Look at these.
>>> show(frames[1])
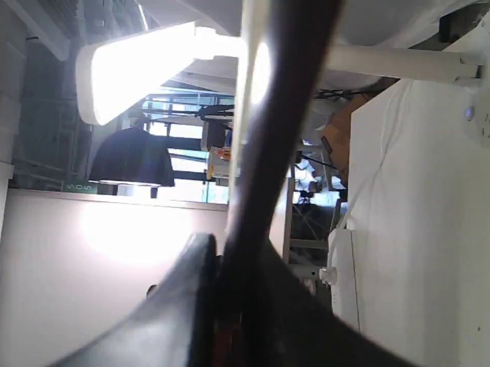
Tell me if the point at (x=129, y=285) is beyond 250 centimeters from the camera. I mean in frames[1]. Yes
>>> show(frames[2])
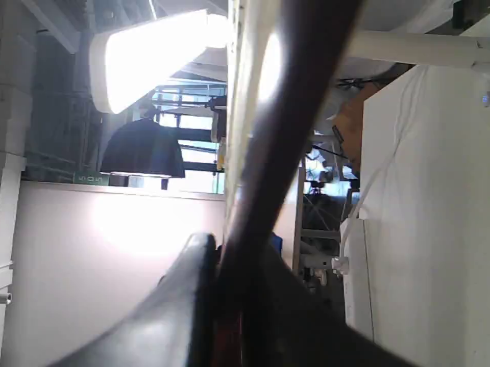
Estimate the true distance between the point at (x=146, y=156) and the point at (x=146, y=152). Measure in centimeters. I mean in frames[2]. Approximately 5 centimeters
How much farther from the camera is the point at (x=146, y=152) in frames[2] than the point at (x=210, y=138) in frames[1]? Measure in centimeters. 65 centimeters
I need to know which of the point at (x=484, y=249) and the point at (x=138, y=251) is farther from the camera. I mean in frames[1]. The point at (x=138, y=251)
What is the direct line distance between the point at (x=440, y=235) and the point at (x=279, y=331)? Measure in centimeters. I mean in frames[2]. Approximately 61 centimeters
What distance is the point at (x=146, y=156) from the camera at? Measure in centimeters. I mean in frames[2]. Approximately 424 centimeters
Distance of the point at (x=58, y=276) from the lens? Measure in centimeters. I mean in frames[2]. Approximately 451 centimeters
